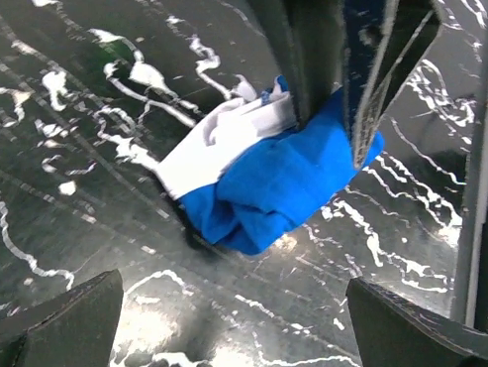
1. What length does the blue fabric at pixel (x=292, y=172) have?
Approx. 8.6 centimeters.
